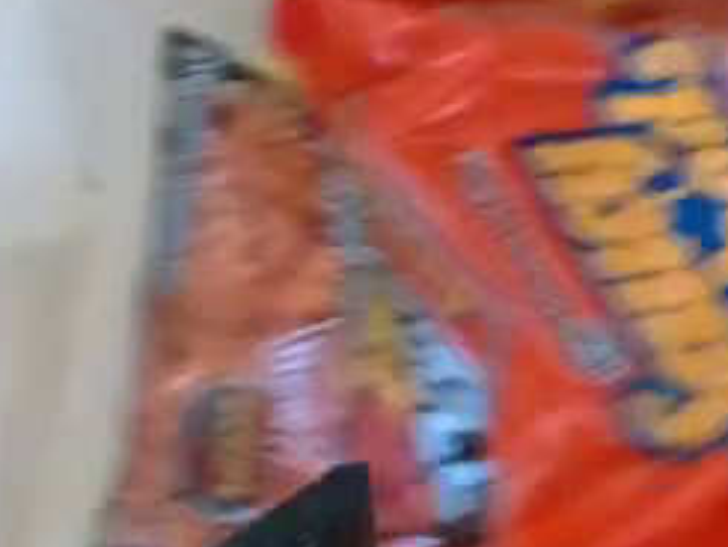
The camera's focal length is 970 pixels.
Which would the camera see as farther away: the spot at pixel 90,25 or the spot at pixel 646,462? the spot at pixel 90,25
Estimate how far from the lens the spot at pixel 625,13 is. 19.5 centimeters
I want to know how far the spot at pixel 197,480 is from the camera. 16.8 centimeters
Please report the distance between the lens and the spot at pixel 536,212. 16.9 centimeters
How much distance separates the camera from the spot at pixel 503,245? 16.7 centimeters
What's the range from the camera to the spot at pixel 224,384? 17.5 centimeters
